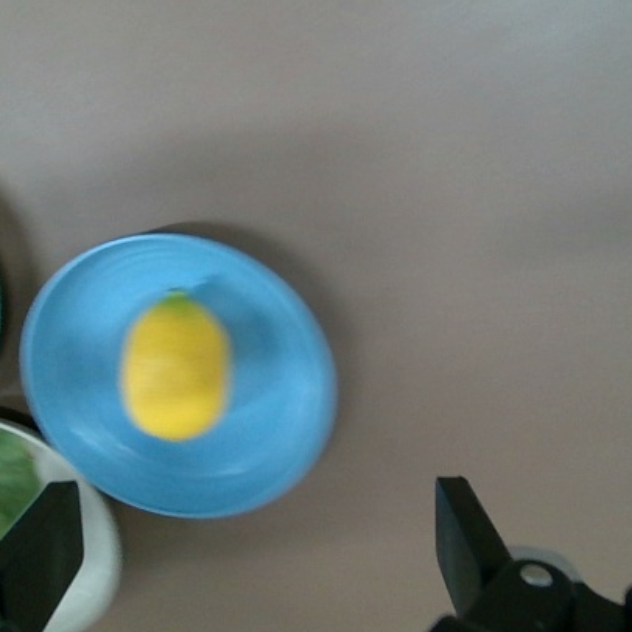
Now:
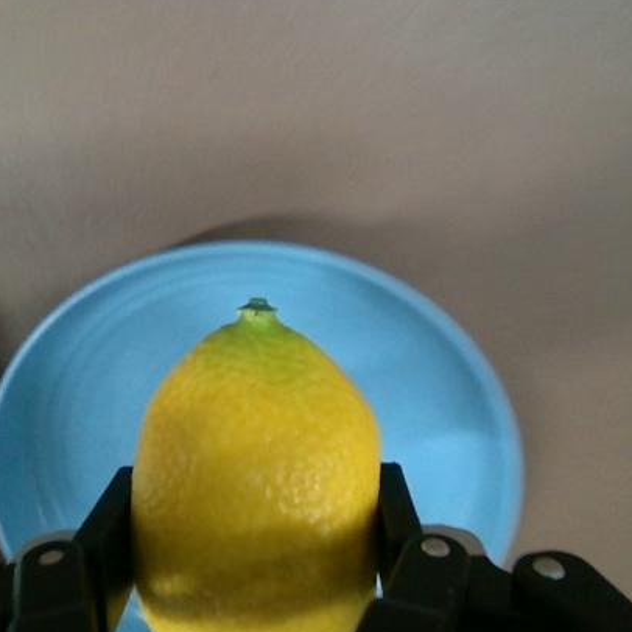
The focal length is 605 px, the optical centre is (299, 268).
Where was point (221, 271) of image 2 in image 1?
[171, 249]
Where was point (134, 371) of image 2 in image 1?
[118, 302]
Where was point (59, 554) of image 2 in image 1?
on the gripper
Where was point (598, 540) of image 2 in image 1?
[398, 450]
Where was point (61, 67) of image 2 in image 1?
[94, 124]
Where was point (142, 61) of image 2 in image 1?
[138, 125]
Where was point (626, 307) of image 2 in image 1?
[414, 299]
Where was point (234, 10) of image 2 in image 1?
[191, 103]
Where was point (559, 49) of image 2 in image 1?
[373, 143]
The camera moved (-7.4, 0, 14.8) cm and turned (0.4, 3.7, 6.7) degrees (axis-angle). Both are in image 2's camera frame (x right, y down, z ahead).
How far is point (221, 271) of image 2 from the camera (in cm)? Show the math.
In image 1: (171, 249)
Lens distortion: small
With the camera's turn undone = (171, 249) rotated by (-0.4, -3.7, -6.7) degrees = (129, 271)
Disparity in x = 129 − 221 = -92 px
Pixels from centre = 129 − 299 = -170 px
Depth = (focal length × move right − pixels from centre × move ahead) ÷ disparity = (605 × (-7.4) − (-170) × 14.8) ÷ (-92) = (-4477 − (-2516)) ÷ (-92) = -1961 ÷ (-92) = 21.3 cm
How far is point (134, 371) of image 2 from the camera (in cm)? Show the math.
In image 1: (118, 302)
Lens distortion: small
With the camera's turn undone = (118, 302) rotated by (-0.4, -3.7, -6.7) degrees = (80, 331)
Disparity in x = 80 − 134 = -54 px
Pixels from centre = 80 − 299 = -219 px
Depth = (focal length × move right − pixels from centre × move ahead) ÷ disparity = (605 × (-7.4) − (-219) × 14.8) ÷ (-54) = (-4477 − (-3241.2)) ÷ (-54) = -1235.8 ÷ (-54) = 22.9 cm
